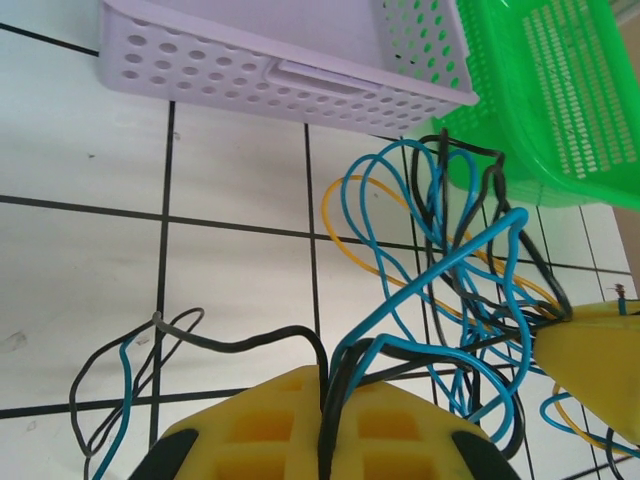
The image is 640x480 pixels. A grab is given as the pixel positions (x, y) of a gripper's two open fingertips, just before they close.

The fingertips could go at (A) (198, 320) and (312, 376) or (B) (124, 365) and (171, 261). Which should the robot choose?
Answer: A

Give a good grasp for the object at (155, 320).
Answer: [[233, 399], [275, 279]]

